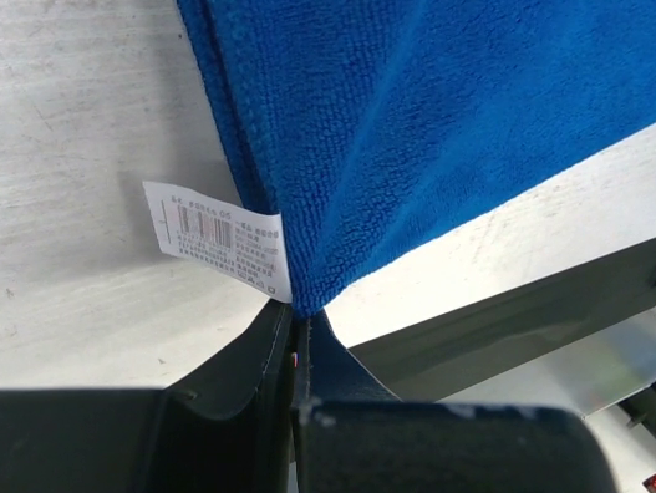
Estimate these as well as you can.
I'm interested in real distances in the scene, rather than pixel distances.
- the point at (x=118, y=267) distance from the point at (x=539, y=46): 0.142 meters
- nearest pick (the point at (x=153, y=29), the point at (x=538, y=45)): the point at (x=153, y=29)
- lens-to-point at (x=645, y=171) distance: 0.248 meters
- the point at (x=407, y=189) observed depth: 0.161 meters
- the point at (x=488, y=3) z-depth: 0.131 meters
- the point at (x=539, y=46) distance to camera: 0.149 meters
- range to the point at (x=118, y=267): 0.141 meters
